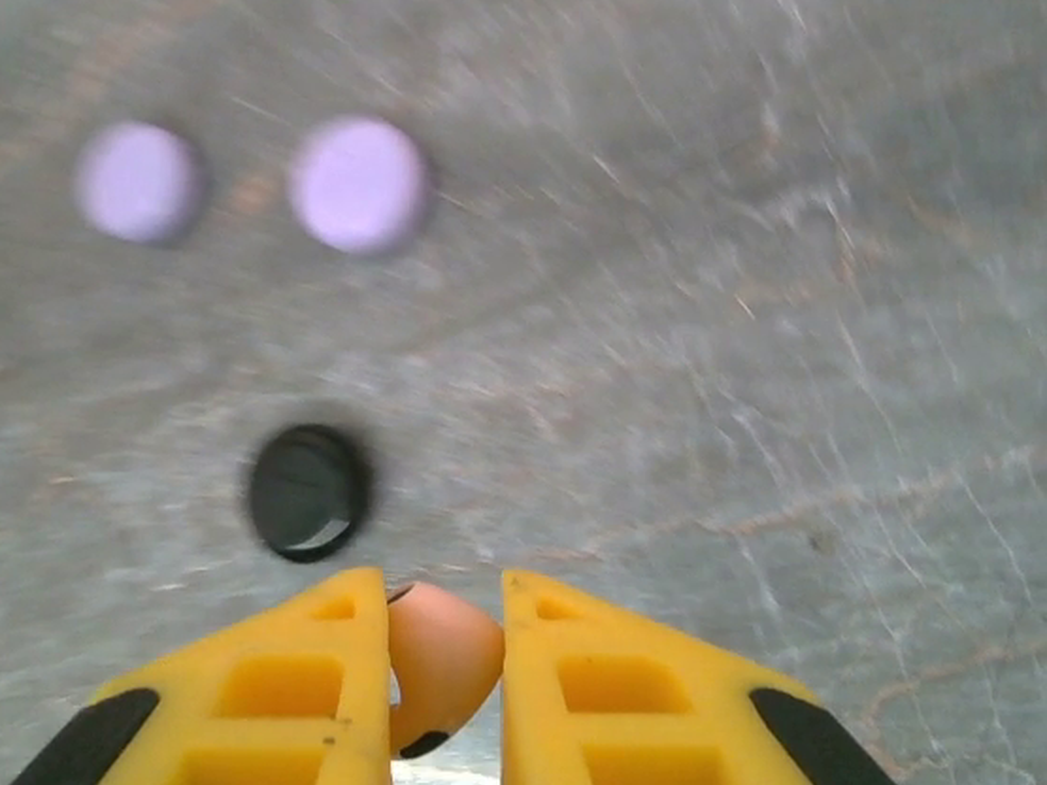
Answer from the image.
1. Tell me the width of the lilac round puck at (x=357, y=183) in the real world. Answer in m. Digits only.
0.052
